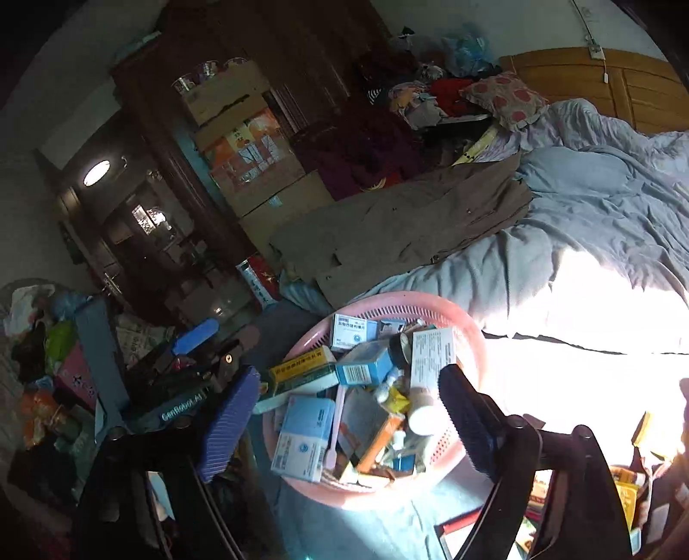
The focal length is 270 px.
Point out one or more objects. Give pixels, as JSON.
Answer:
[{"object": "pink basket", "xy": [473, 340]}]

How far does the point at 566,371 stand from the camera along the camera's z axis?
0.993ft

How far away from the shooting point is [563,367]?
12.21 inches

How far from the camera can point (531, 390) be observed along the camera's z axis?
0.32 meters

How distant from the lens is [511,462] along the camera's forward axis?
5.0 centimetres

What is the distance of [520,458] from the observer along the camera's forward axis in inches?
1.96

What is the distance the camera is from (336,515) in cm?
34.0

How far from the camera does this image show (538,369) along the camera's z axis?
339 mm

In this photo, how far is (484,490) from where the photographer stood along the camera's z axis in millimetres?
288
